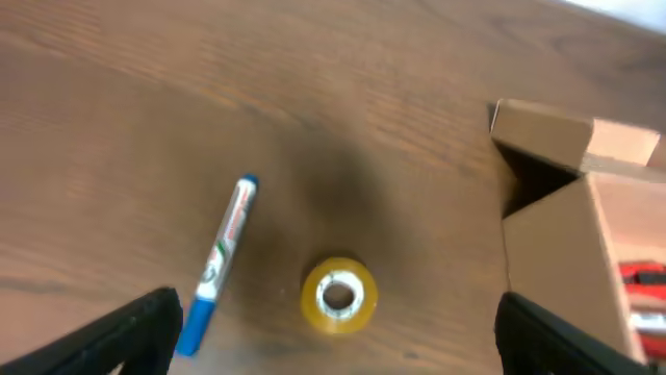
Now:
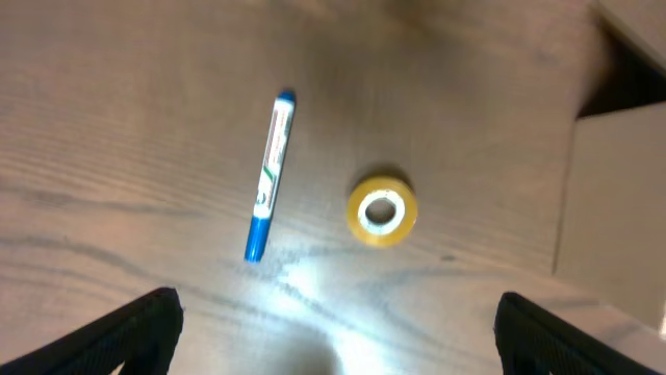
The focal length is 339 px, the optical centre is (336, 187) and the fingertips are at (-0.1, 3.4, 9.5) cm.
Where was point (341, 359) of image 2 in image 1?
out of view
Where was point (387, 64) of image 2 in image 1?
[343, 164]
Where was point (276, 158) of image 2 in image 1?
[232, 234]
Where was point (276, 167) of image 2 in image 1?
[231, 243]
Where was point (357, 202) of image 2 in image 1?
[314, 284]
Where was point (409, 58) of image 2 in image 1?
[361, 162]
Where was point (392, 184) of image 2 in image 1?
[352, 265]
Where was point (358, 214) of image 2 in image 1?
[316, 296]
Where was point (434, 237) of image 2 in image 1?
[396, 329]
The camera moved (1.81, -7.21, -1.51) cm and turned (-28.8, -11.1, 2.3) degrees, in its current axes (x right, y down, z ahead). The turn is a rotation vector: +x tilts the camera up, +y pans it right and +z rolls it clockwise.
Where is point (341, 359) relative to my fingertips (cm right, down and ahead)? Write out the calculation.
In image 1: out of view, so can't triangulate
Depth ~ 29.9 cm
Right of the camera = (x - centre x) * depth / focal length = (341 - 336) * 29.9 / 339 = 0.4 cm
Down from the camera = (y - centre y) * depth / focal length = (359 - 187) * 29.9 / 339 = 15.2 cm
From the fingertips = (right, down, depth) - fingertips = (0.4, 15.2, 29.9) - (-0.1, 3.4, 9.5) = (0.5, 11.8, 20.4) cm
Between the fingers? no
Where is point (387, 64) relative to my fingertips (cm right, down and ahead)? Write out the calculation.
In image 1: (343, 164)
Lens distortion: small
Corrected for the turn = (343, 164) rotated by (28.8, 11.1, -2.3) degrees = (414, -36)
Disparity in y = -36 - 64 = -100 px
Pixels from centre = -36 - 187 = -223 px
Depth = (focal length * move down - pixels from centre * move ahead) / disparity = (339 * (-7.21) - (-223) * (-1.51)) / (-100) = (-2444.19 - 336.73) / (-100) = -2780.92 / (-100) = 27.8 cm
Right of the camera = (x - centre x) * depth / focal length = (387 - 336) * 27.8 / 339 = 4.2 cm
Down from the camera = (y - centre y) * depth / focal length = (64 - 187) * 27.8 / 339 = -10.1 cm
From the fingertips = (right, down, depth) - fingertips = (4.2, -10.1, 27.8) - (-0.1, 3.4, 9.5) = (4.3, -13.5, 18.3) cm
Between the fingers? no
